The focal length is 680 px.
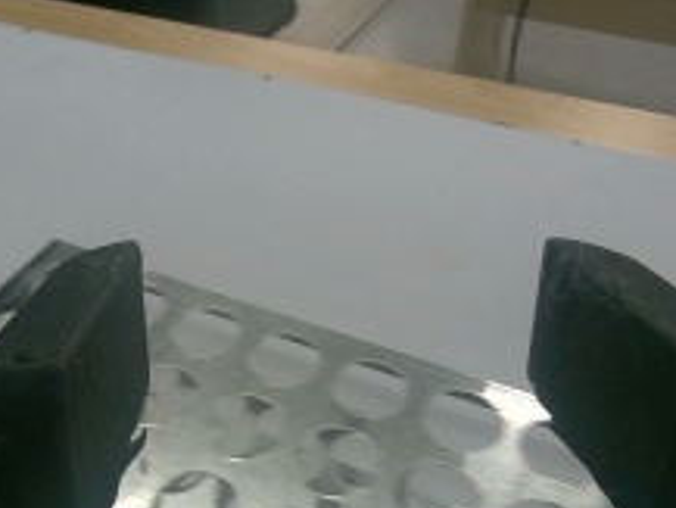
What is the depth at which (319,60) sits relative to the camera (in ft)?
1.763

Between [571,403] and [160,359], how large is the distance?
0.201 meters

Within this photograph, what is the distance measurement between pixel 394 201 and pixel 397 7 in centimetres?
237.9

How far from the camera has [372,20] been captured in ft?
8.084

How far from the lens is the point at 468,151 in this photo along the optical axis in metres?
0.405

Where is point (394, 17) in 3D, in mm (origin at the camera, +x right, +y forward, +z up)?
(195, 2493, 843)

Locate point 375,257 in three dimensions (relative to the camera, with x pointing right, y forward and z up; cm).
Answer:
(1.7, 32.5, -0.2)

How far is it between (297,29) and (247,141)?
6.832 feet

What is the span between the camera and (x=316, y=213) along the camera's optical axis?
34.9cm

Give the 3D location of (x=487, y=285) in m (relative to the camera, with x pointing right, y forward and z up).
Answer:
(0.067, 0.314, -0.015)

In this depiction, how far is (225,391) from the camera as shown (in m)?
0.257

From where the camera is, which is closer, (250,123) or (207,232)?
(207,232)

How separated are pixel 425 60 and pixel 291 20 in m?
0.447

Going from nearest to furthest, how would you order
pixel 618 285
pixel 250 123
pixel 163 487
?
pixel 618 285 < pixel 163 487 < pixel 250 123

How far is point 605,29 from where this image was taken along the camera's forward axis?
1485 mm

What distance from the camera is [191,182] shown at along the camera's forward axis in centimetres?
36.4

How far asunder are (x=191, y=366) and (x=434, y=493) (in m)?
0.106

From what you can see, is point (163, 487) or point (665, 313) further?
point (163, 487)

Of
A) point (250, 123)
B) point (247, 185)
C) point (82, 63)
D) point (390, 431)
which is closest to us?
point (390, 431)

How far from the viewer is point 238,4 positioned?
1.808 metres

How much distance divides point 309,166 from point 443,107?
147 millimetres

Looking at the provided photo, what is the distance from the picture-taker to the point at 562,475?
0.233 metres

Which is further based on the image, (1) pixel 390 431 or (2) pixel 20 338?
(1) pixel 390 431
